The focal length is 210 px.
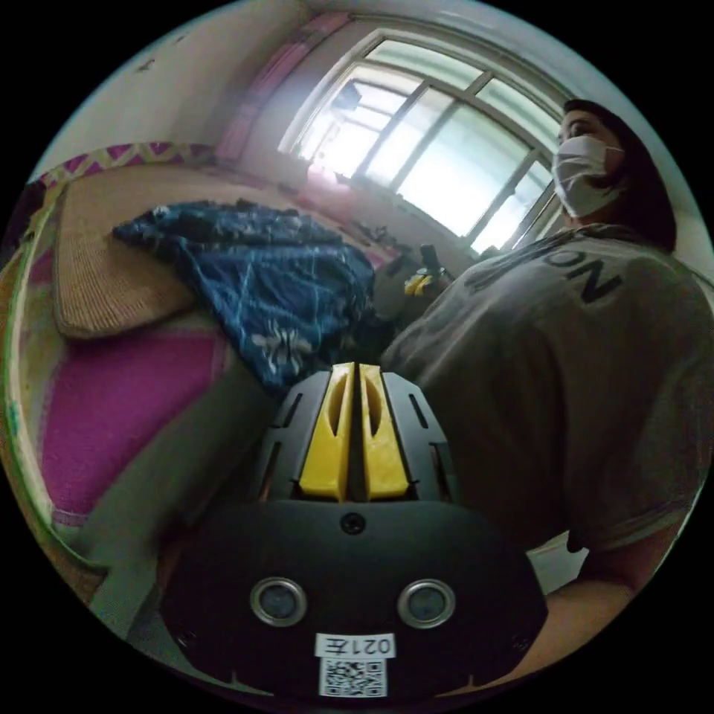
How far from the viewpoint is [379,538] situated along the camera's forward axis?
43mm

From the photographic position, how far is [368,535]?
4.3 centimetres

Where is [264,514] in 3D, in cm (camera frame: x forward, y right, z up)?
(4.6, -2.7, -4.2)

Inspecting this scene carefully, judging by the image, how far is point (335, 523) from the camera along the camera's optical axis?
0.046 m

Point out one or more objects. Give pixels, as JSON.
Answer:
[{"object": "pink bedspread", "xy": [126, 416]}, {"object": "large multi-pane window", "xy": [439, 156]}, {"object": "woven straw mat", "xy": [104, 275]}]

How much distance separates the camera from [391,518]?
0.156 feet

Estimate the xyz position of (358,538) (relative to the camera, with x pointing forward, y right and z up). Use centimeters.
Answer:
(4.3, -0.1, -4.4)

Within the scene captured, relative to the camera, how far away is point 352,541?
42 millimetres

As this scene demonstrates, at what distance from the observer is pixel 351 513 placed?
0.049 m

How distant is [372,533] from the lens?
4.4 cm

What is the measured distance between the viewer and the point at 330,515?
4.8cm
